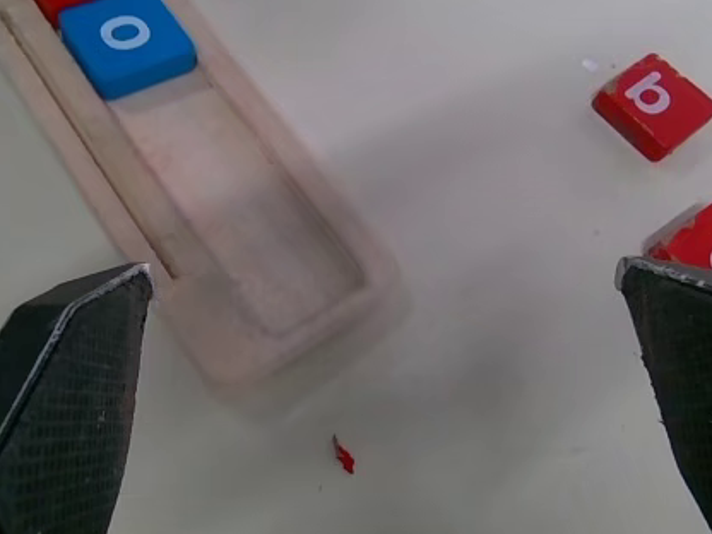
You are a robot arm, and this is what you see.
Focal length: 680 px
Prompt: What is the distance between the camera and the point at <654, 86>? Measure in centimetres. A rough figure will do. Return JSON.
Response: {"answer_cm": 22}

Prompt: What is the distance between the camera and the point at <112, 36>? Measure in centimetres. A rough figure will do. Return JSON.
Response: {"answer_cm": 20}

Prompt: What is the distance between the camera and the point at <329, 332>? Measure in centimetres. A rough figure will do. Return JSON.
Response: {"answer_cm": 17}

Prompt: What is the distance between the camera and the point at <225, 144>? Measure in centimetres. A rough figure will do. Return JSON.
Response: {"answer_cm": 19}

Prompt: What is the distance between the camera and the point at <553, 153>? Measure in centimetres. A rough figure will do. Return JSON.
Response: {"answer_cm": 21}

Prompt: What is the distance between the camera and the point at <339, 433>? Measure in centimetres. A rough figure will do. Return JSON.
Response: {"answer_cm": 16}

